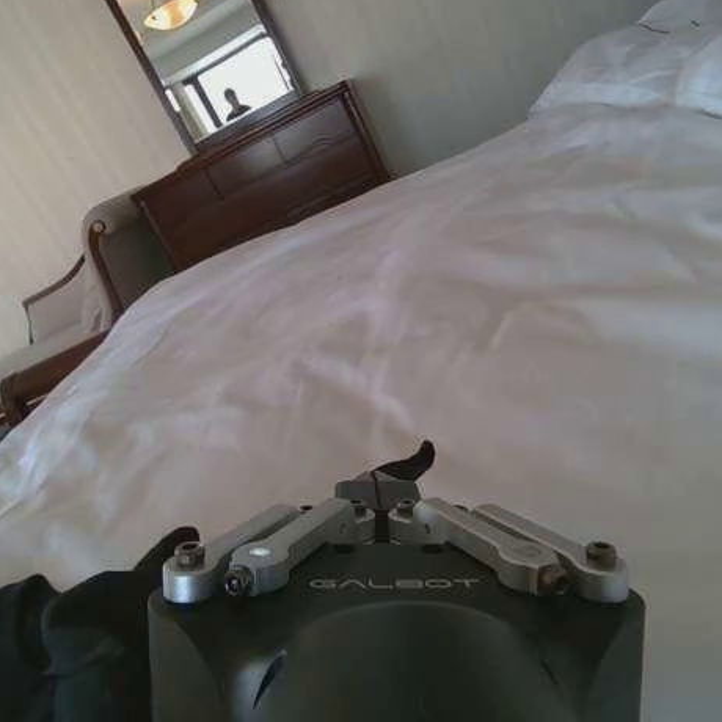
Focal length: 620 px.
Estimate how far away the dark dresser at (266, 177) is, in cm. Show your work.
Physical size ≈ 113.2 cm
Edges: (156, 233), (366, 128)
Size in the image = sqrt((366 - 156)^2 + (233 - 128)^2) = 235 px
Distance = focal length * physical size / size in the image = 620 * 113.2 / 235 = 298.7 cm
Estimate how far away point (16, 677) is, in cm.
37.2
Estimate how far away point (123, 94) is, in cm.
323.1
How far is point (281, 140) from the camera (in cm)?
280.6
